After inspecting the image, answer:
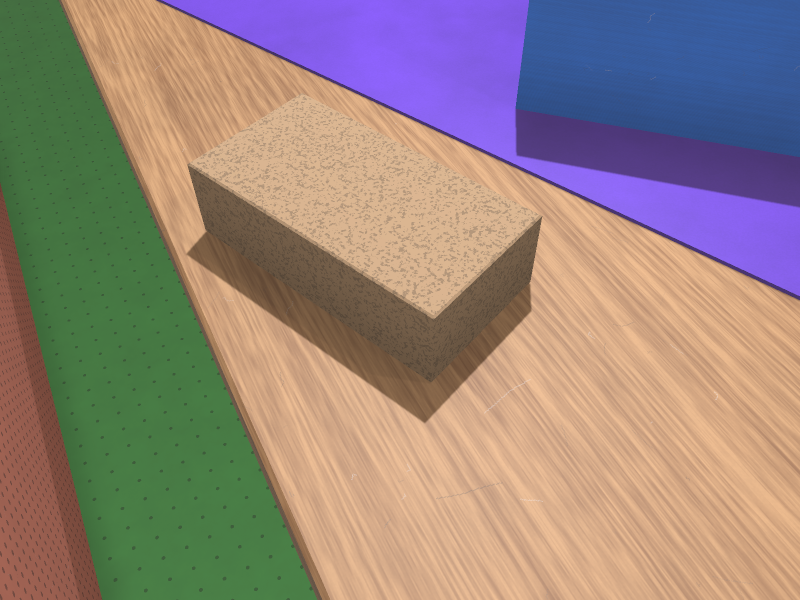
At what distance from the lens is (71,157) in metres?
1.579

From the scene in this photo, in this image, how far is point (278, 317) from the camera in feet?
0.958

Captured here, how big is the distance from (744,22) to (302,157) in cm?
19.4

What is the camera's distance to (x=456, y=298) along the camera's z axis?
250mm

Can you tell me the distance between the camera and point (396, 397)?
267 mm

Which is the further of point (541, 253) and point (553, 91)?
point (553, 91)

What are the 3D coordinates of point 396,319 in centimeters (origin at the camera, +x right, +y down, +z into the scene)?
(-0.1, 0.7, 25.9)

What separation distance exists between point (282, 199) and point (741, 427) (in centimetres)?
18.3

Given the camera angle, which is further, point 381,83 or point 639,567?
point 381,83

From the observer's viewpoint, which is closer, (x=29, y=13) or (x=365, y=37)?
(x=365, y=37)

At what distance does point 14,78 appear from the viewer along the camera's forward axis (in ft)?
5.835

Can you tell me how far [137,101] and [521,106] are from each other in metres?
0.198

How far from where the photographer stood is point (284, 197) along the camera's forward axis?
28.2 centimetres

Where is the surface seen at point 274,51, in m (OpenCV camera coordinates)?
(-0.070, -0.138, 0.416)

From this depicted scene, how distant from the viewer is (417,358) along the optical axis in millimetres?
266

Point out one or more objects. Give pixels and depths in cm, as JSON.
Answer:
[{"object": "box", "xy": [368, 230], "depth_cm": 27.0}]

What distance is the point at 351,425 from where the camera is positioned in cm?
26.0

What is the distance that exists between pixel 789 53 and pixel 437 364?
205 millimetres
